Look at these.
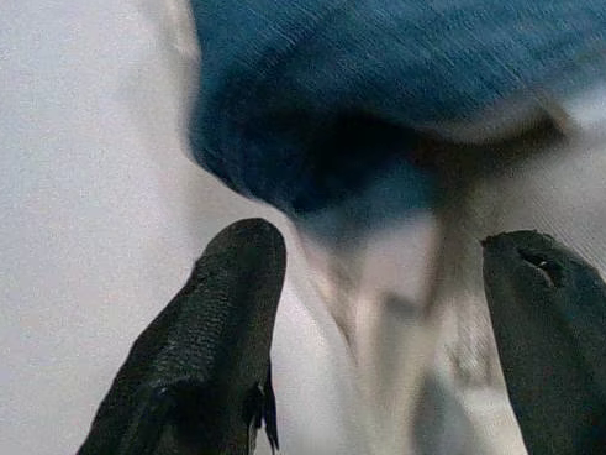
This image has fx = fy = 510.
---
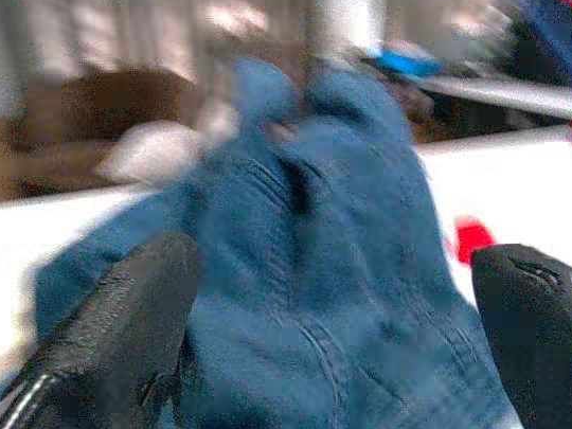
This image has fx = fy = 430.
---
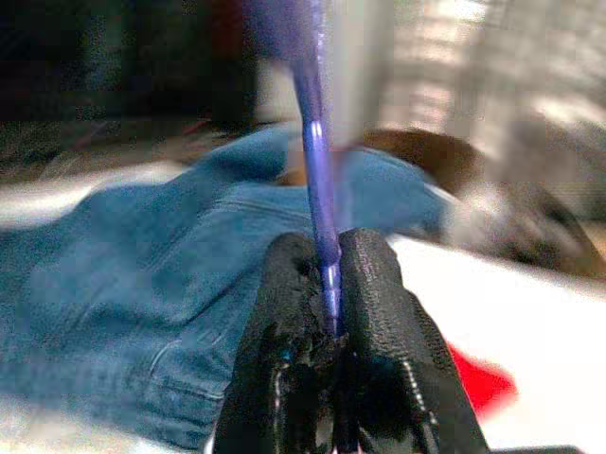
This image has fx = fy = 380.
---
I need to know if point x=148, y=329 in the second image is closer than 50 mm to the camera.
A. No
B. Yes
A. No
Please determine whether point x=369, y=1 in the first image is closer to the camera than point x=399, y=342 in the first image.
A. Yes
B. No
A. Yes
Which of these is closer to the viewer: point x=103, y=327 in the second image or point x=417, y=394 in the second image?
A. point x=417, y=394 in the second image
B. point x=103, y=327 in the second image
B. point x=103, y=327 in the second image
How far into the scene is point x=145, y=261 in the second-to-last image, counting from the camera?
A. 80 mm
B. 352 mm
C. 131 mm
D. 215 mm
A. 80 mm
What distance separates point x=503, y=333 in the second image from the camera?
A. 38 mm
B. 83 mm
B. 83 mm
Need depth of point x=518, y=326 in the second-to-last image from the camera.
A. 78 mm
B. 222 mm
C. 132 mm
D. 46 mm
A. 78 mm
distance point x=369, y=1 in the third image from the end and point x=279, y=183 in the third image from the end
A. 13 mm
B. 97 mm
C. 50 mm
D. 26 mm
C. 50 mm
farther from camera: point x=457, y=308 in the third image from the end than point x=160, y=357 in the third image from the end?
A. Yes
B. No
A. Yes
